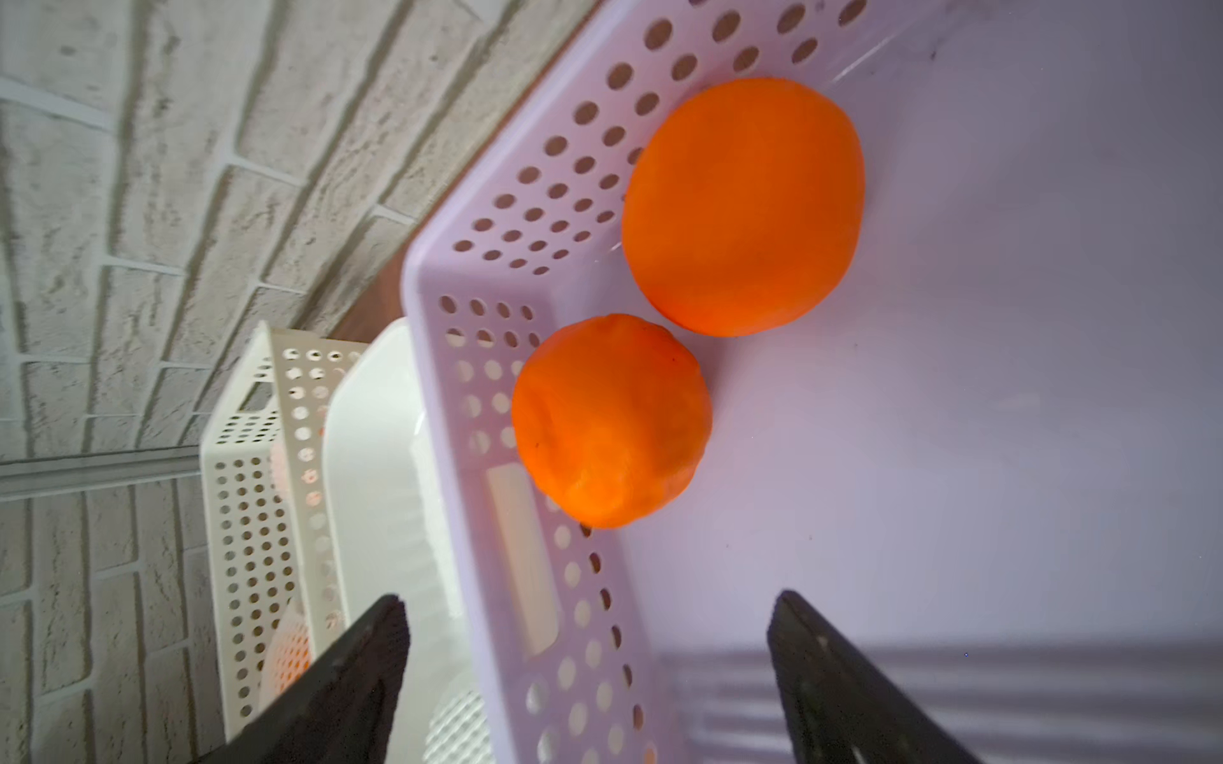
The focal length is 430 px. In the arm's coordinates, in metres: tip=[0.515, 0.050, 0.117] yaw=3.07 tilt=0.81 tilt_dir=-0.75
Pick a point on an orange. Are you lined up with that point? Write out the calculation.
Orange: at (741, 221)
Spot straight below the gripper: (749, 514)
Error right in the picture ≈ 0.015 m
Error up in the picture ≈ 0.092 m
Picture right, in the arm's axes = (cos(yaw), sin(yaw)) = (cos(3.07), sin(3.07)) = (-0.997, 0.072)
Picture up, in the arm's axes = (-sin(yaw), cos(yaw)) = (-0.072, -0.997)
Move = error right × picture right + error up × picture up = 0.015 × (-0.997, 0.072) + 0.092 × (-0.072, -0.997) = (-0.022, -0.091) m
Goal = tip + move = (0.515, 0.050) + (-0.022, -0.091) = (0.493, -0.041) m
Distance to move = √((-0.022)² + (-0.091)²) = 0.094 m
Lined up (within 0.02 m)? 0.094 ≥ 0.02, so no
